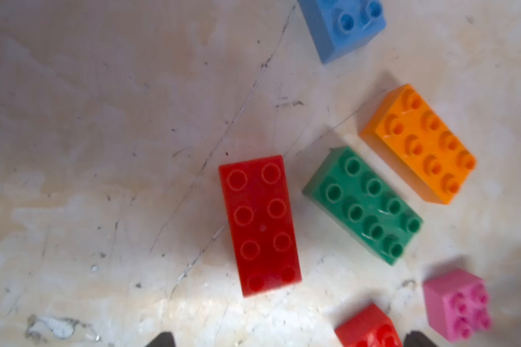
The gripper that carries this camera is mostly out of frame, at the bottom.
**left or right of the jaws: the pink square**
right

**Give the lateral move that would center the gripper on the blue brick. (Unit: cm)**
2.4 cm right

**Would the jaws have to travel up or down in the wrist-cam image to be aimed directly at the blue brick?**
up

